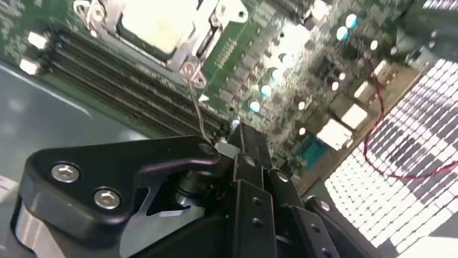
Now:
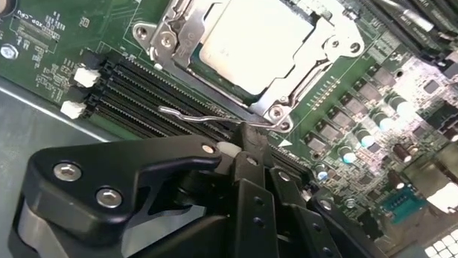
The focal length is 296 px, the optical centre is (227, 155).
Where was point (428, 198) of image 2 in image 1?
[317, 135]
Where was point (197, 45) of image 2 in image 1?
[120, 15]
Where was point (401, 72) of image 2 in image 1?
[282, 34]
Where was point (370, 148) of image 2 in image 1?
[274, 100]
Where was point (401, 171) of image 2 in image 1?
[305, 121]
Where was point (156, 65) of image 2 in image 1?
[92, 34]
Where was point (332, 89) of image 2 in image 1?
[232, 49]
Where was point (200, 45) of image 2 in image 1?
[122, 15]
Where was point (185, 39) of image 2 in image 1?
[111, 11]
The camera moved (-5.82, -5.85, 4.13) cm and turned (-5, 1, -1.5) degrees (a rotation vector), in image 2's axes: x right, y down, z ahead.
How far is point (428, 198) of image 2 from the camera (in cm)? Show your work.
Same point in image 1: (317, 135)
Lens distortion: small
With the camera's turn undone = (317, 135) rotated by (5, -1, 1.5) degrees = (313, 111)
Parallax in x = 313 - 428 = -115 px
Pixels from centre = 313 - 227 = 86 px
Depth = (focal length * move right - pixels from centre * move ahead) / parallax = (296 * (-5.82) - 86 * 4.13) / (-115) = (-1722.72 - 355.18) / (-115) = -2077.9 / (-115) = 18.1 cm
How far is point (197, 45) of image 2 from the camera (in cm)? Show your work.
Same point in image 1: (120, 15)
Lens distortion: small
With the camera's turn undone = (120, 15) rotated by (5, -1, 1.5) degrees = (113, -22)
Parallax in x = 113 - 197 = -84 px
Pixels from centre = 113 - 227 = -114 px
Depth = (focal length * move right - pixels from centre * move ahead) / parallax = (296 * (-5.82) - (-114) * 4.13) / (-84) = (-1722.72 - (-470.82)) / (-84) = -1251.9 / (-84) = 14.9 cm
